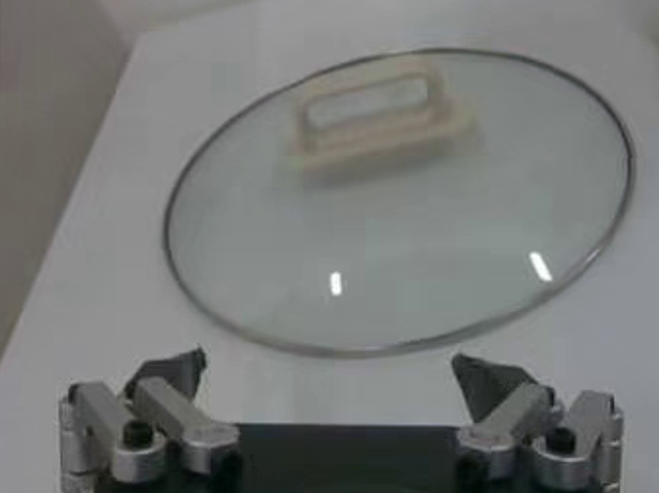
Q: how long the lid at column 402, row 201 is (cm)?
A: 27.2 cm
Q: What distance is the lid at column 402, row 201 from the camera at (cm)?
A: 37.0 cm
